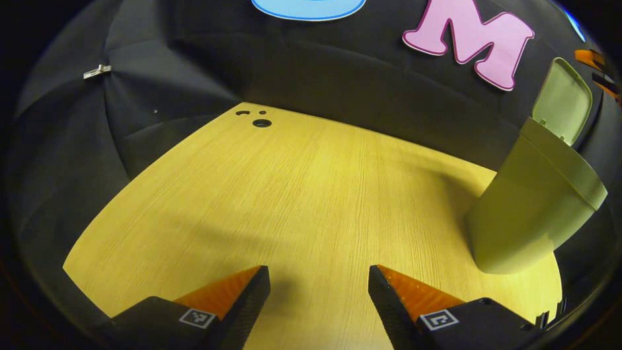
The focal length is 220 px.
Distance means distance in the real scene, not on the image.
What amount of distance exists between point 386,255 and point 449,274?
0.438 ft

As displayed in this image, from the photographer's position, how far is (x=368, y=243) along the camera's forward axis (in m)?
0.315

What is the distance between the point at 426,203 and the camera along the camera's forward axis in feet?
1.356

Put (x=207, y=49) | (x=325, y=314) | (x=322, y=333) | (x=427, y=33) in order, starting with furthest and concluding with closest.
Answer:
(x=207, y=49), (x=427, y=33), (x=325, y=314), (x=322, y=333)

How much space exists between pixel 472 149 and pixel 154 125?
41.13 inches

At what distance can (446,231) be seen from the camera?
35.3cm

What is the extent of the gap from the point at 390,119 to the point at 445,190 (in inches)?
10.66

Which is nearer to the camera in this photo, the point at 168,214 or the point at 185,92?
the point at 168,214

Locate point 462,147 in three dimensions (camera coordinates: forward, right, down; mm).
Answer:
(535, 473, -98)

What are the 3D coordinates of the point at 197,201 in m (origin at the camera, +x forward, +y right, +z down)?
(0.321, -0.192, 0.050)

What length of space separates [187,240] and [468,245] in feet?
1.691

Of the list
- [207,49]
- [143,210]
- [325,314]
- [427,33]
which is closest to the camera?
[325,314]

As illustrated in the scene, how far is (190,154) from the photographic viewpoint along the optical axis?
1.361 feet

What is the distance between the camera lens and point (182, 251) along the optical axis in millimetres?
243

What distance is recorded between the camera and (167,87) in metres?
0.510

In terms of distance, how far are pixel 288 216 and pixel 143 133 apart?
2.013 ft

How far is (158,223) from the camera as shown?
265 mm

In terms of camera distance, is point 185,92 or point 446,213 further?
point 185,92

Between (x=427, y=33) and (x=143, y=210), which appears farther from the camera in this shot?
(x=427, y=33)

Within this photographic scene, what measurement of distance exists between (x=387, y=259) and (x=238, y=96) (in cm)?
64.7

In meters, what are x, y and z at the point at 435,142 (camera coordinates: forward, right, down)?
(0.565, 0.384, -0.115)

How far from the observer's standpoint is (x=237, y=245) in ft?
0.900

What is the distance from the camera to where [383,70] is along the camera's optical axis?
447 millimetres
